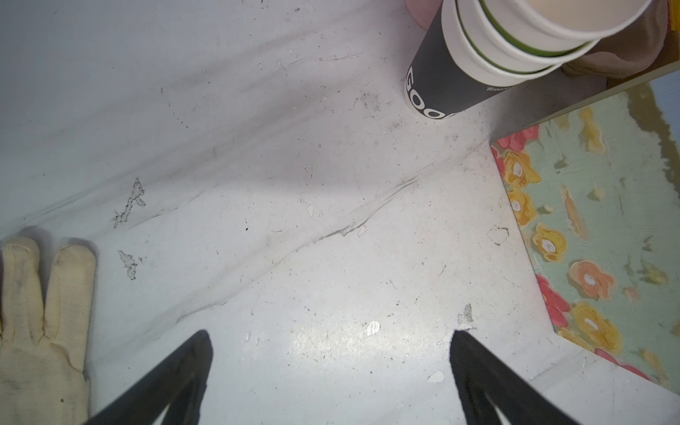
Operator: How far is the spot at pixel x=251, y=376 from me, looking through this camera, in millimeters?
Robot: about 234 millimeters
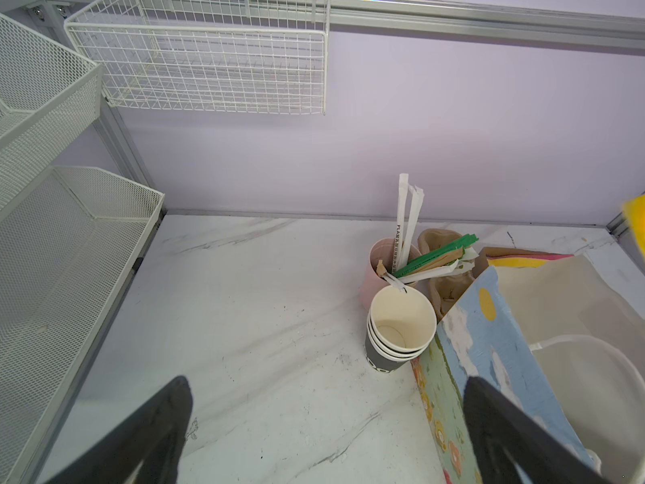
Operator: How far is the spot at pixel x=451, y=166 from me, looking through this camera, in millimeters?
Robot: about 586 millimeters
